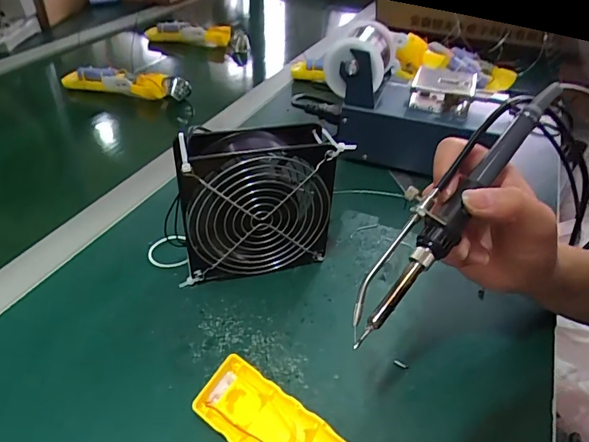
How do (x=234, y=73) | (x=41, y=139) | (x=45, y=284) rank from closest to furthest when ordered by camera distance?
(x=45, y=284) < (x=234, y=73) < (x=41, y=139)

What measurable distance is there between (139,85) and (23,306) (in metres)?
0.397

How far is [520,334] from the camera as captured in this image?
35.2 centimetres

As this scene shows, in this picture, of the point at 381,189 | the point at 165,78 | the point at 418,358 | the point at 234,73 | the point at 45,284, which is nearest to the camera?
the point at 418,358

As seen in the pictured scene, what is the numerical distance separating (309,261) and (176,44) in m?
0.650

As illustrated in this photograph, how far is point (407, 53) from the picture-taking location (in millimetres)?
602

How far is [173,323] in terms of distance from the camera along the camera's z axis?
1.138ft

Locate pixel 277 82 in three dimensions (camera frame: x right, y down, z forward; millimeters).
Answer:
(-25, -212, 678)

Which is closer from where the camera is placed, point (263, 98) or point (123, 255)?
point (123, 255)

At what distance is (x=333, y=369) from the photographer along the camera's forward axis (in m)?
0.321

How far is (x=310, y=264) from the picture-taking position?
401mm

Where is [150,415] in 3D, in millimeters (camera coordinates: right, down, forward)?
(-94, 127, 289)

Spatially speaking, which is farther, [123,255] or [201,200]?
[123,255]

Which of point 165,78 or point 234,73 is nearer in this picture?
point 165,78

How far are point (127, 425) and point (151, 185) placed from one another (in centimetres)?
25.4

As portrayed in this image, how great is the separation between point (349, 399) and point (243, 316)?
10.4 centimetres

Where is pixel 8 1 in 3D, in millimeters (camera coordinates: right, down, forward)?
(-513, -394, 795)

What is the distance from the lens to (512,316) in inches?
14.28

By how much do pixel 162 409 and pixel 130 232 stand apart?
18.6 cm

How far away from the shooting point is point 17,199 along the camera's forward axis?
1.079 metres

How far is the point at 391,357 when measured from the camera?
0.328 m

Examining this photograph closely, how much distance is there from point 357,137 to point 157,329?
0.982 feet

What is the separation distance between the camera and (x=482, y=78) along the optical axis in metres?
0.633
